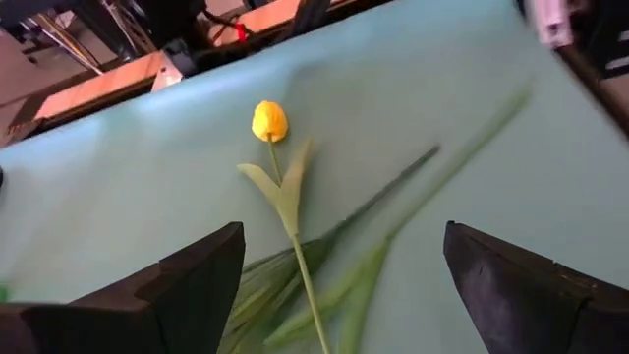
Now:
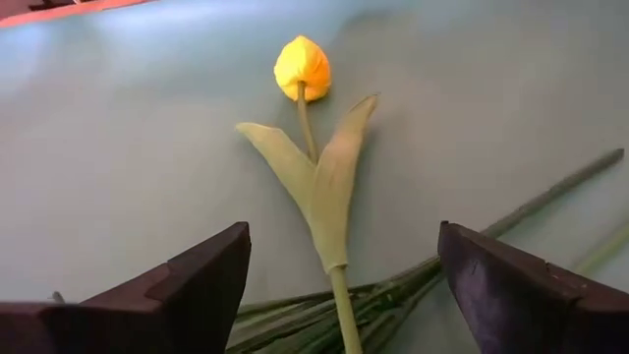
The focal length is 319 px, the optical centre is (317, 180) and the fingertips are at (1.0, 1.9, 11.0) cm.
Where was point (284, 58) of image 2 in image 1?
[256, 120]
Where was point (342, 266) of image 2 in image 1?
[300, 235]
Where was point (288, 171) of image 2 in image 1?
[267, 189]
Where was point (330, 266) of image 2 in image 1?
[291, 235]
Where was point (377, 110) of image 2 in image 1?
[314, 144]
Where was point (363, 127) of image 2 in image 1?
[303, 160]
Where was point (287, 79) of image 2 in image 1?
[260, 133]
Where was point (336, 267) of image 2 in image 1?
[297, 236]
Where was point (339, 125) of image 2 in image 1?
[291, 160]
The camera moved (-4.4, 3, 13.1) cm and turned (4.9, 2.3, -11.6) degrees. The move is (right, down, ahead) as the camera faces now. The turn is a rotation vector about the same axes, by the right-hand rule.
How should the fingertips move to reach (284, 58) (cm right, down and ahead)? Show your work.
Same point in image 1: (256, 120)
Lens distortion: small
Corrected for the turn = (256, 120) rotated by (-4.9, -2.3, 11.6) degrees = (254, 135)
Shift in y = 135 - 58 = 77 px
Pixels from centre = 135 - 180 = -45 px
Depth = (focal length * move down - pixels from centre * move ahead) / shift = (319 * 3 - (-45) * 13.1) / 77 = (957 - (-589.5)) / 77 = 1546.5 / 77 = 20.1 cm
Right of the camera = (x - centre x) * depth / focal length = (284 - 317) * 20.1 / 319 = -2.1 cm
Down from the camera = (y - centre y) * depth / focal length = (58 - 180) * 20.1 / 319 = -7.7 cm
Offset = (right, down, depth) - fingertips = (-2.1, -7.7, 20.1) - (1.0, 1.9, 11.0) = (-3.1, -9.6, 9.1) cm
Would the fingertips close on that exact spot? no
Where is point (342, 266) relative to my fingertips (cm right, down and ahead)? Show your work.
Same point in image 1: (300, 235)
Lens distortion: small
Corrected for the turn = (300, 235) rotated by (-4.9, -2.3, 11.6) degrees = (273, 258)
Shift in x = 273 - 342 = -69 px
Pixels from centre = 273 - 317 = -44 px
Depth = (focal length * move right - pixels from centre * move ahead) / shift = (319 * (-4.4) - (-44) * 13.1) / (-69) = (-1403.6 - (-576.4)) / (-69) = -827.2 / (-69) = 12.0 cm
Right of the camera = (x - centre x) * depth / focal length = (342 - 317) * 12.0 / 319 = 0.9 cm
Down from the camera = (y - centre y) * depth / focal length = (266 - 180) * 12.0 / 319 = 3.2 cm
Offset = (right, down, depth) - fingertips = (0.9, 3.2, 12.0) - (1.0, 1.9, 11.0) = (-0.1, 1.3, 1.0) cm
Would the fingertips close on that exact spot? maybe
